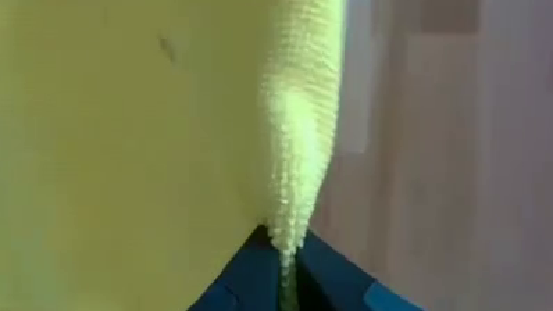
camera to the surface at (496, 36) distance pls About 19.5 centimetres.
Give an estimate of the distance between the surface at (192, 274) and the soft yellow microfiber cloth at (95, 125). About 7.2 centimetres.
Looking at this photo, what's the depth of the surface at (352, 215)? About 18.7 centimetres.
Checking: how far is the soft yellow microfiber cloth at (95, 125) from my camera right now? About 17.9 centimetres.
Find the distance between the surface at (352, 215) and the surface at (174, 120). About 8.2 centimetres.
Is it more than 8 centimetres from the camera to the surface at (386, 239)? Yes.
